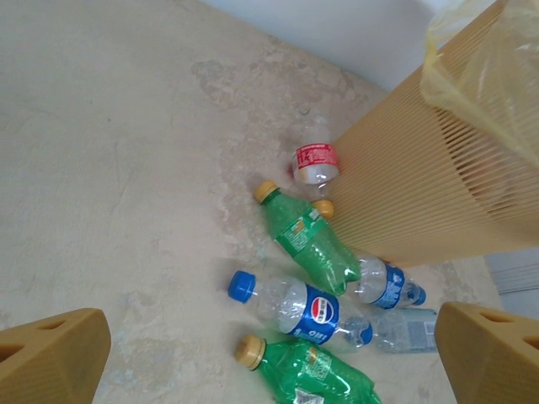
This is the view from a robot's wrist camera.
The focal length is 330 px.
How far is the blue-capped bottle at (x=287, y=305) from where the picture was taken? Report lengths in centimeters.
33.0

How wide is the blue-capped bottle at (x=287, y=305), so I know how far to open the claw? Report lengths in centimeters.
5.2

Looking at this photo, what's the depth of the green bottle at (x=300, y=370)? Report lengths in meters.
0.330

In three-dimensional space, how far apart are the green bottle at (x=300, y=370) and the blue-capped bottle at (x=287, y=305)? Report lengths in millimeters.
68

